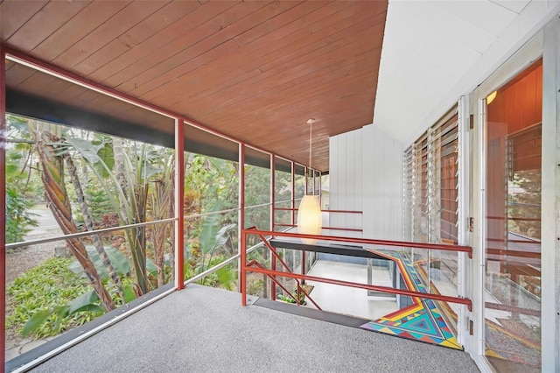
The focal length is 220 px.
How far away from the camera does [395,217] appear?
16.8 ft

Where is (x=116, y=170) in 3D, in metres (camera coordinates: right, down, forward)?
(-2.63, -0.26, 3.62)

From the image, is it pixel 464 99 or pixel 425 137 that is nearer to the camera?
pixel 464 99

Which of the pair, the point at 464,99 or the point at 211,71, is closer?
the point at 464,99

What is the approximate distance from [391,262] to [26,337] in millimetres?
6223

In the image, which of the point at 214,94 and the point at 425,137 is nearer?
the point at 214,94

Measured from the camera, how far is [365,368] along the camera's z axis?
167 centimetres

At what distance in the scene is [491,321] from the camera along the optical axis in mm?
1489

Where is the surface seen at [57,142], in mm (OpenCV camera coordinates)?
(-2770, -550, 2797)

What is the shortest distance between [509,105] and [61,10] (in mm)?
2656

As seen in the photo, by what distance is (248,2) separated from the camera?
1.41m

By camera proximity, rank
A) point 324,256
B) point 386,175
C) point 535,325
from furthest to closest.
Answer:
point 324,256 > point 386,175 > point 535,325

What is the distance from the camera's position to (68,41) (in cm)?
152

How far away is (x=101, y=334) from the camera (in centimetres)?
209

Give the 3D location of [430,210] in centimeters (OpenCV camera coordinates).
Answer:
(190, 30, 284)

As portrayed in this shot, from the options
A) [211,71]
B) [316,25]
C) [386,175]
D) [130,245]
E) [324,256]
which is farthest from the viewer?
[324,256]

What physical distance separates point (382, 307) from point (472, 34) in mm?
5475

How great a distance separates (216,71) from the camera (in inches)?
82.4

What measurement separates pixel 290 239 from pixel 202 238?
2207mm

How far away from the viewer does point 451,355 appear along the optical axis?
1.74 metres

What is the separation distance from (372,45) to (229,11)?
1.42 metres

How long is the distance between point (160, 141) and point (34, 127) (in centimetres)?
142

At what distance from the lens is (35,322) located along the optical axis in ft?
7.57
